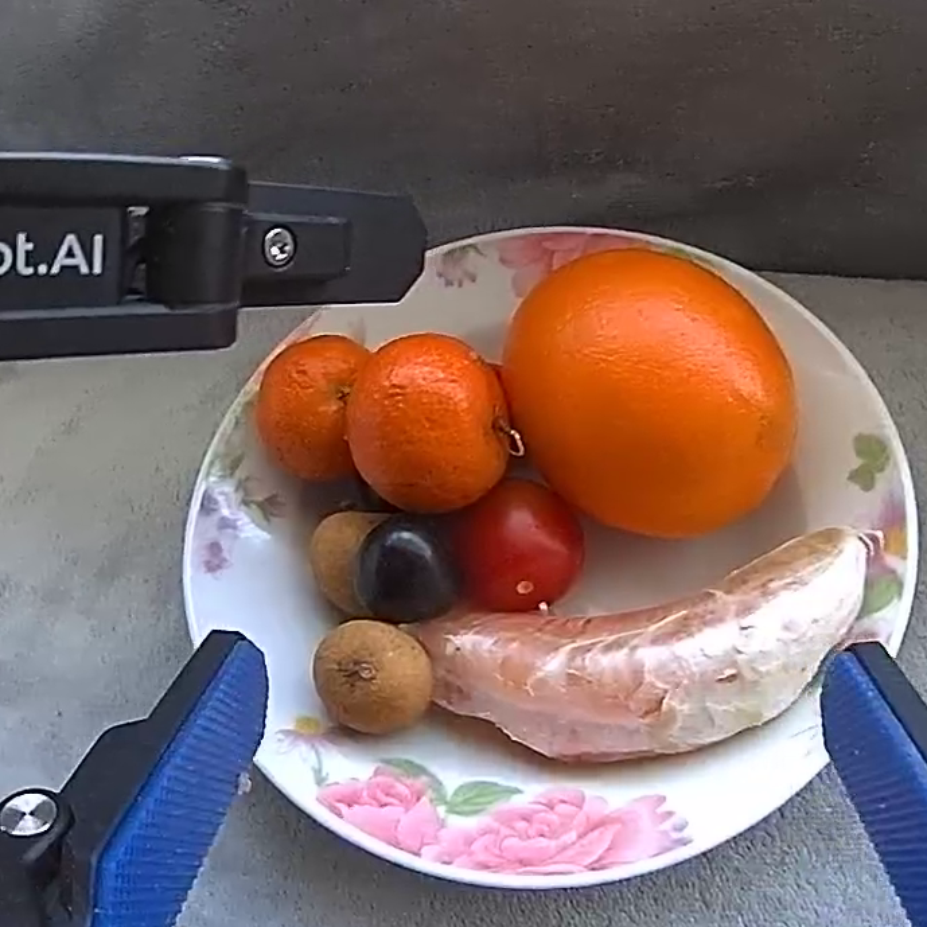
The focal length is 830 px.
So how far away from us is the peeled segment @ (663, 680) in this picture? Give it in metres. Its depth is about 0.159 metres.
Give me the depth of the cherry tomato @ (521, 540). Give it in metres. Close to 0.192 metres.
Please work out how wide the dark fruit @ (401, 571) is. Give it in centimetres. roughly 2.4 centimetres
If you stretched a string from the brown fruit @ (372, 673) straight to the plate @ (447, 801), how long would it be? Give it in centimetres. Best guess: 3.3 centimetres.
